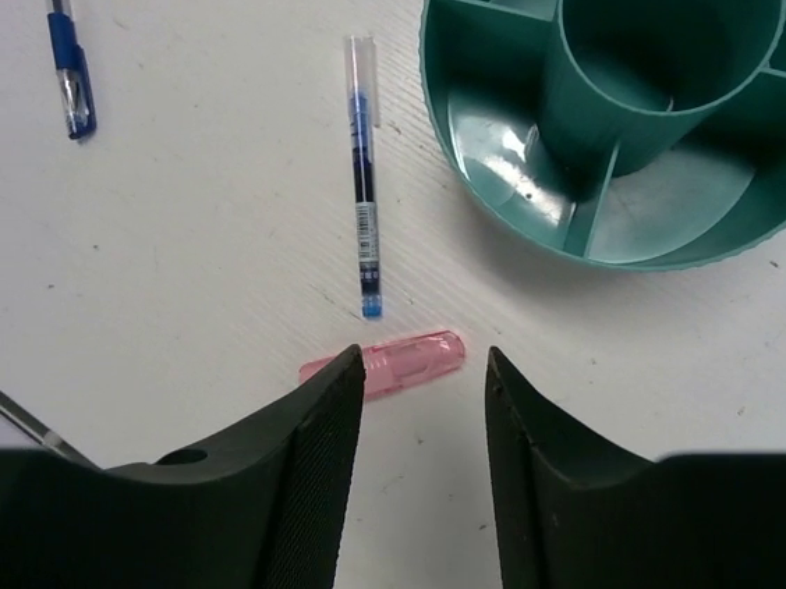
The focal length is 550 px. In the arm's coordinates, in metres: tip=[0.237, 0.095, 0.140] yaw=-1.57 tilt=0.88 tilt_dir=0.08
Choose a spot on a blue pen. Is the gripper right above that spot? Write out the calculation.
Blue pen: at (360, 46)
Spot straight below the gripper: (458, 327)
Gap right in the image ≈ -0.051 m
Gap up in the image ≈ 0.142 m
Image right, in the arm's axes = (cos(yaw), sin(yaw)) = (cos(-1.57), sin(-1.57)) = (0.001, -1.000)
Image up, in the arm's axes = (-sin(yaw), cos(yaw)) = (1.000, 0.001)
Move = gap right · image right + gap up · image up = -0.051 · (0.001, -1.000) + 0.142 · (1.000, 0.001) = (0.142, 0.051) m
Goal = tip + move = (0.237, 0.095) + (0.142, 0.051) = (0.379, 0.146) m
Length of the move = √(0.142² + 0.051²) = 0.151 m
Lined up (within 0.02 m)? 0.151 ≥ 0.02, so no
